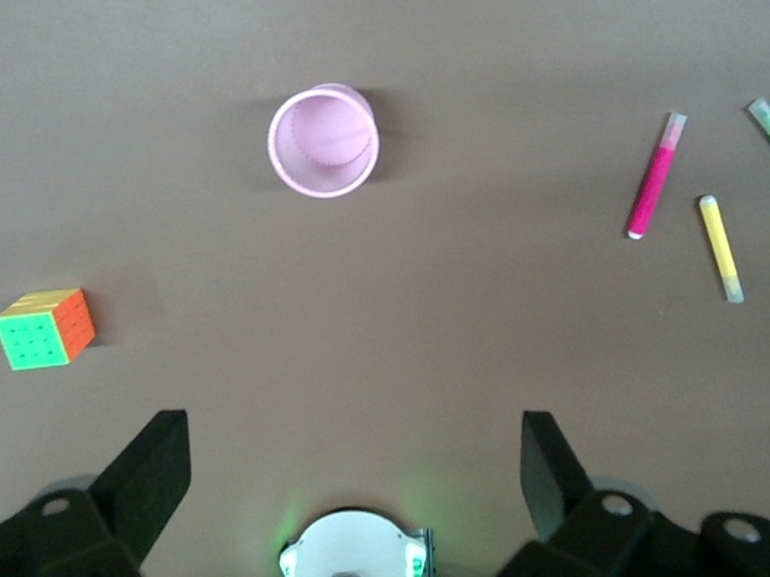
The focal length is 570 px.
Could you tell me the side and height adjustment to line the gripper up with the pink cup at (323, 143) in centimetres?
left: 5.6 / up: 11.6
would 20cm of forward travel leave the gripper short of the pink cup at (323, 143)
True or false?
true
